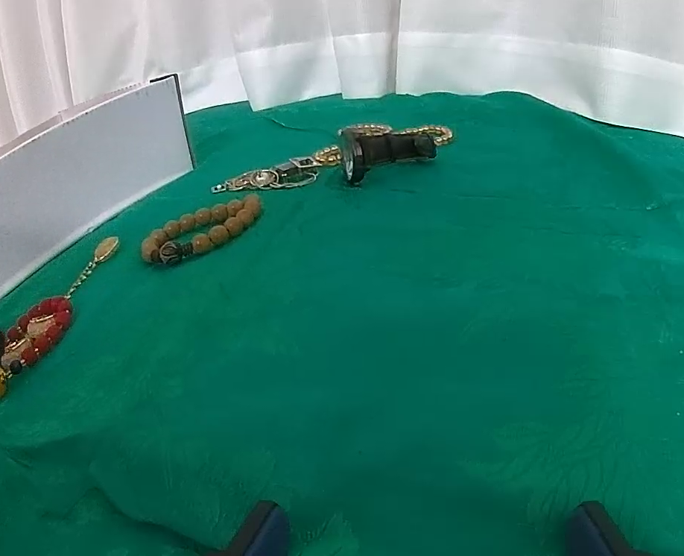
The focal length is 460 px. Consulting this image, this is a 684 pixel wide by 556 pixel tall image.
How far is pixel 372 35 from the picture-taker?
1.883 feet

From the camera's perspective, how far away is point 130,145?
37.9 cm

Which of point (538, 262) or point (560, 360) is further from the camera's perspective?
point (538, 262)

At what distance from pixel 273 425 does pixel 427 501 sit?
60 millimetres

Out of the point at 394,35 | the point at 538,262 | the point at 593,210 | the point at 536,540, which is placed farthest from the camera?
the point at 394,35

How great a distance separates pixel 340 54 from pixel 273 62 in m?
0.102

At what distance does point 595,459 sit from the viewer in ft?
0.390

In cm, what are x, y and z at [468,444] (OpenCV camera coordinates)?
(3.9, 5.2, 13.3)

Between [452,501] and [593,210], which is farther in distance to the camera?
[593,210]

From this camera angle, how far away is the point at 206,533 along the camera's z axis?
4.65 inches

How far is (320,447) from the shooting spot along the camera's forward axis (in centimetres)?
14.1

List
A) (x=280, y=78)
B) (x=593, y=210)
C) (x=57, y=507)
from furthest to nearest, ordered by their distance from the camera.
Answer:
(x=280, y=78) > (x=593, y=210) > (x=57, y=507)

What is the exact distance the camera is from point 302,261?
245 millimetres

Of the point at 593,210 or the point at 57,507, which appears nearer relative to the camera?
the point at 57,507

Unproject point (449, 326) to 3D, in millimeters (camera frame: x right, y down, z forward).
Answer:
(44, 20, 182)

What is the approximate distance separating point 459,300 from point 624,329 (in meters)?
0.074

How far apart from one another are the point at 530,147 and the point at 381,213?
0.537 feet

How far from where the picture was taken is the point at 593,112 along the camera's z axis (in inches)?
18.96

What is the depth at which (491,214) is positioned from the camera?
262 mm

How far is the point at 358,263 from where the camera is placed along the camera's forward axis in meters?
0.233

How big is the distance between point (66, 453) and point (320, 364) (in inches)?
4.44

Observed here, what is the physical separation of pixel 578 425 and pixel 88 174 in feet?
1.320

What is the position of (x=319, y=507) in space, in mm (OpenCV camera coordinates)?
(-8, 66, 121)
